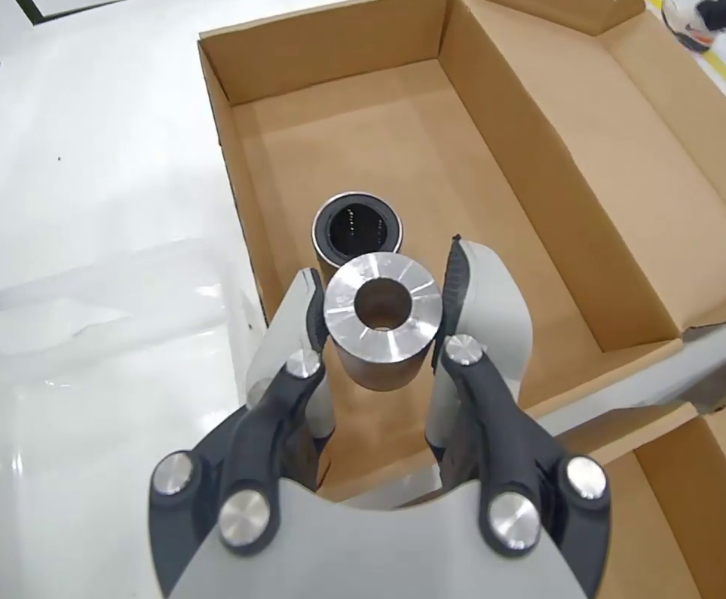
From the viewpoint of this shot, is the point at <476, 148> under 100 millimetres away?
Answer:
no
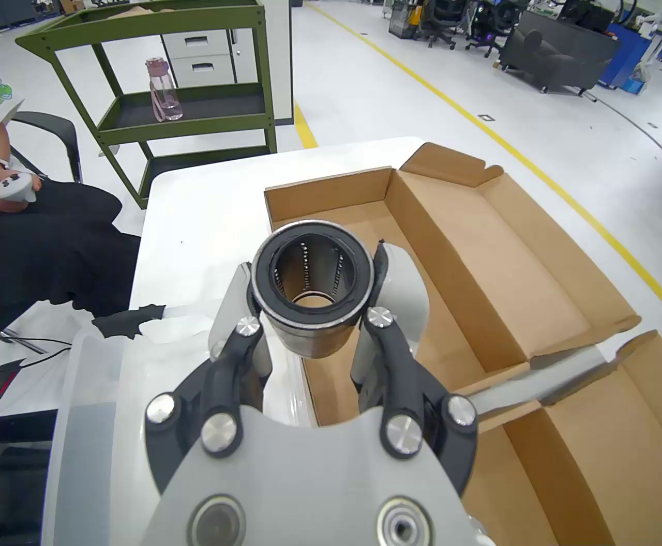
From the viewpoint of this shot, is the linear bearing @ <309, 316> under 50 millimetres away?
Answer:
no
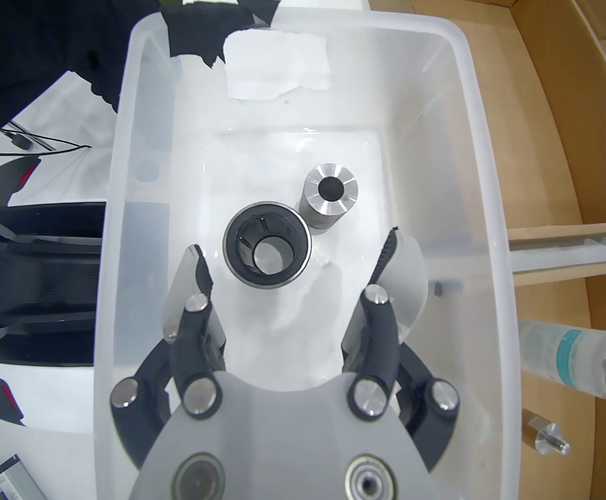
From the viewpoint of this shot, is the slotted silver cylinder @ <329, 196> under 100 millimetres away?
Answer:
no
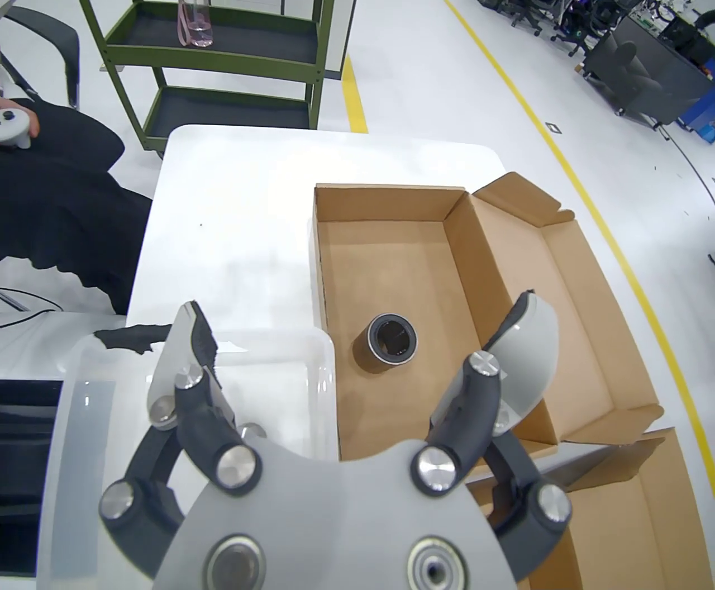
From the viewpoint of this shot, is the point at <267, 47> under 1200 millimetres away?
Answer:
yes
